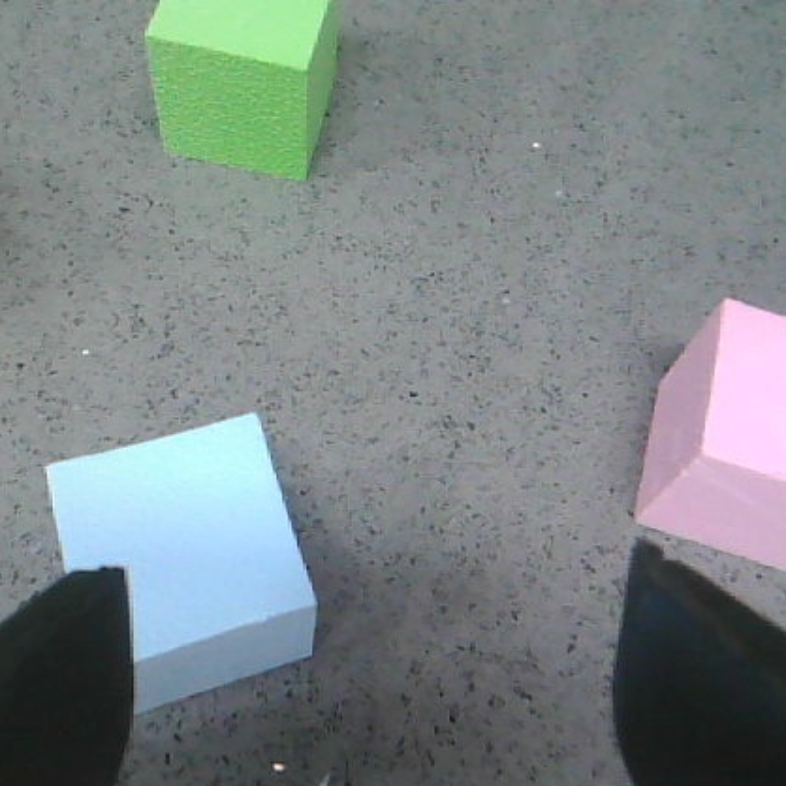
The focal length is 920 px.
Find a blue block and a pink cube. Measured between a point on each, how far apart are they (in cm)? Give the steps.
Blue block: at (183, 508), depth ~ 25.1 cm
Pink cube: at (781, 431), depth ~ 28.0 cm
Gap in the image plane ~ 17.6 cm
Depth gap = 28.0 - 25.1 = 2.9 cm
Distance = sqrt(gap in the image plane**2 + depth gap**2) = sqrt(17.6**2 + 2.9**2) = 17.8 cm
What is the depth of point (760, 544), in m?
0.310
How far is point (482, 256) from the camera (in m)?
0.375
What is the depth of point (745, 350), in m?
0.293
